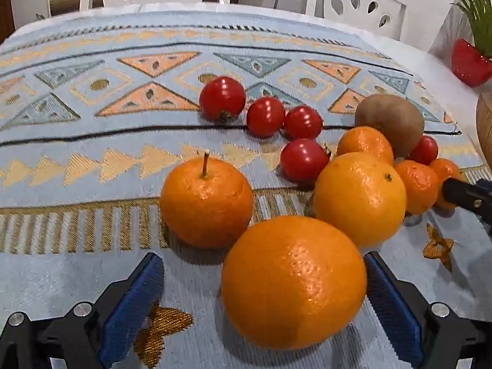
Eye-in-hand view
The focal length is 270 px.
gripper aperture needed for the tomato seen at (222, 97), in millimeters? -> 33mm.
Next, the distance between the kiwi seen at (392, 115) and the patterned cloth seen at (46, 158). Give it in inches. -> 10.2in.
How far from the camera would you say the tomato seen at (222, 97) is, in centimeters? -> 17.5cm.
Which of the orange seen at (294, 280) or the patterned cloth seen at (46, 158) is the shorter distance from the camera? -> The orange.
